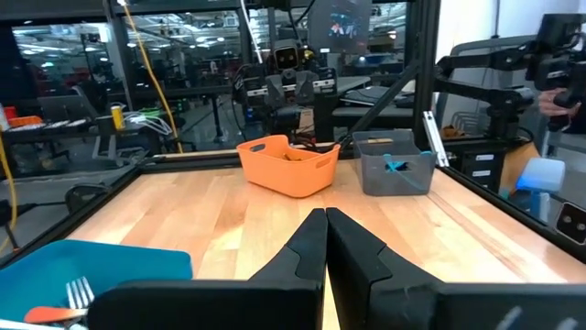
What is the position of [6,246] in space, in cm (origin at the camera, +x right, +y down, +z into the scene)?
(-198.1, 53.4, 201.4)

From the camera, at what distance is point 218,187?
64.0 centimetres

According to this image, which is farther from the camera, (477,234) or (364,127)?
(364,127)

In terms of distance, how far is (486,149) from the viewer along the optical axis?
770 mm

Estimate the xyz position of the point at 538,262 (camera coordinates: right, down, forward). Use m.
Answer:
(0.295, 0.115, 0.356)

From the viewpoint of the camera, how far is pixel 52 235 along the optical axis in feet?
1.489

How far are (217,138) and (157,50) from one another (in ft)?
3.886

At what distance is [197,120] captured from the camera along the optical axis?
3.640m

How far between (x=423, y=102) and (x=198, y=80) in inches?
127.37

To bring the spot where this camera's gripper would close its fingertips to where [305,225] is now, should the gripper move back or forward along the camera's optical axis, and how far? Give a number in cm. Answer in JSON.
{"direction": "back", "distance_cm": 2.1}

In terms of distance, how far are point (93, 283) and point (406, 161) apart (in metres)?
0.490

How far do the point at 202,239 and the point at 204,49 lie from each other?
11.224 ft

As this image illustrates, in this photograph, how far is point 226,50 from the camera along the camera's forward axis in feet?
11.269

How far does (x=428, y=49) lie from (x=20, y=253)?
33.10 inches

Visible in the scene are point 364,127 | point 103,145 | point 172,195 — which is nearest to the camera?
point 172,195

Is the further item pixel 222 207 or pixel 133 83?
pixel 133 83

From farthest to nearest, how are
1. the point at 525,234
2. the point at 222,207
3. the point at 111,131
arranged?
the point at 111,131 > the point at 222,207 > the point at 525,234

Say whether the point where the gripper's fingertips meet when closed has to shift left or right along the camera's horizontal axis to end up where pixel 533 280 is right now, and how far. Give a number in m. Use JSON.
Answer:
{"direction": "right", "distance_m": 0.255}

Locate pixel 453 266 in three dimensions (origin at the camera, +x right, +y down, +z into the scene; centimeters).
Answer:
(19.2, 12.0, 35.8)

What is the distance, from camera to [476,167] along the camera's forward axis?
0.781m

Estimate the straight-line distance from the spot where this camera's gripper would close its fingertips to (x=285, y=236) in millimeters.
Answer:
345

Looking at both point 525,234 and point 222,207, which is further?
point 222,207

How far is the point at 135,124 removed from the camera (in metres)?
1.933

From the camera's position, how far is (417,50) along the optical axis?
69.4cm

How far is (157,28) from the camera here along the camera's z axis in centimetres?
327.1

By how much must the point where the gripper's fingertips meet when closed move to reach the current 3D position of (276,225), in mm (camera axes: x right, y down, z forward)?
(-42, 72, 368)

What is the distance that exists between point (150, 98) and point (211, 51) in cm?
87.3
